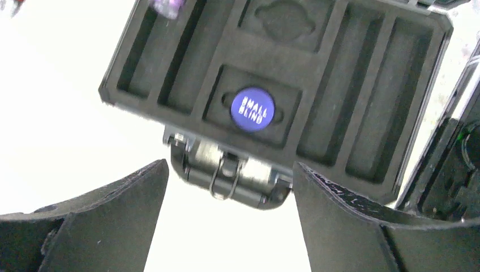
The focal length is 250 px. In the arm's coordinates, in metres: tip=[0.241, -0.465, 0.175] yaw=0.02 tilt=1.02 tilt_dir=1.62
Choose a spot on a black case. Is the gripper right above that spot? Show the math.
Black case: pixel (342, 56)
Going straight down, the gripper lands at: (240, 168)
Offset right in the picture ≈ 0.113 m
Offset up in the picture ≈ 0.124 m
Picture right, in the arm's axes = (cos(yaw), sin(yaw)) = (cos(0.02), sin(0.02)) = (1.000, 0.020)
Picture up, in the arm's axes = (-sin(yaw), cos(yaw)) = (-0.020, 1.000)
Move = offset right × picture right + offset up × picture up = 0.113 × (1.000, 0.020) + 0.124 × (-0.020, 1.000) = (0.111, 0.126) m
Goal = tip + move = (0.241, -0.465) + (0.111, 0.126) = (0.352, -0.339) m
Length of the move = √(0.111² + 0.126²) = 0.168 m
Lined up (within 0.02 m)? 0.168 ≥ 0.02, so no
